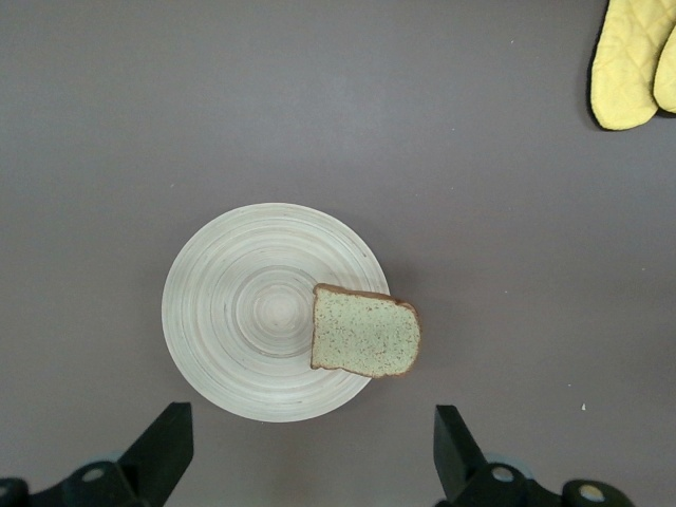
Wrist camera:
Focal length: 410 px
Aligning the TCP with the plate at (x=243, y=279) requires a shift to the left.
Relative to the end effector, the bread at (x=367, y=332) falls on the right.
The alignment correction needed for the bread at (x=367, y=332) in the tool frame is 4.2 centimeters to the right and 6.3 centimeters down.
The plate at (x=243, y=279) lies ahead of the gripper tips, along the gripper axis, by 38.0 centimeters.
